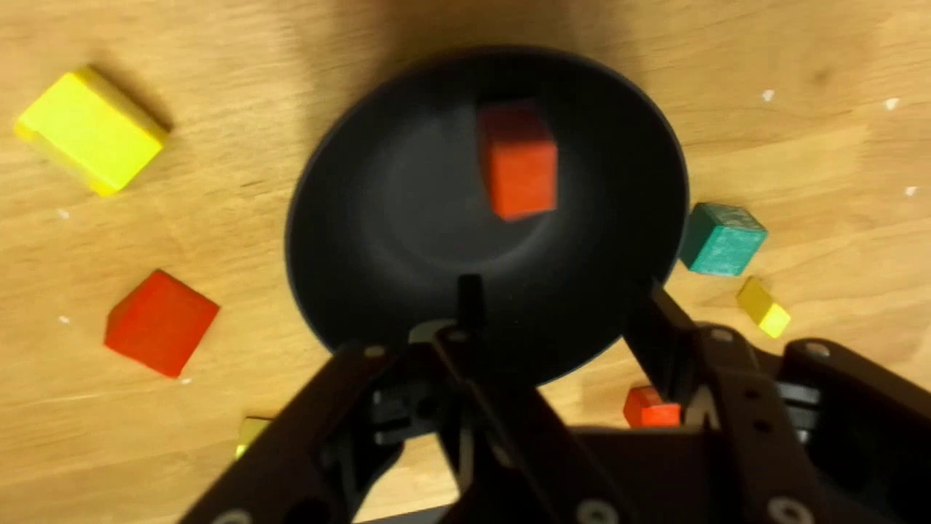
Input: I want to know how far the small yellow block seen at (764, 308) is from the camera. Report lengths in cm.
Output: approximately 33.4 centimetres
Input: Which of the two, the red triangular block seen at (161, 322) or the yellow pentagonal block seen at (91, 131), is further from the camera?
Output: the red triangular block
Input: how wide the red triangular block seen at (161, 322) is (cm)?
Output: approximately 4.5 centimetres
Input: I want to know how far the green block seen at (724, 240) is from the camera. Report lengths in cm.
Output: approximately 29.3 centimetres
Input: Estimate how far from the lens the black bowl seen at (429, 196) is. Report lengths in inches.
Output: approximately 11.0 inches
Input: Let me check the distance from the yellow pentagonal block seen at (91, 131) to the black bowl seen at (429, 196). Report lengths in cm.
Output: approximately 14.6 centimetres
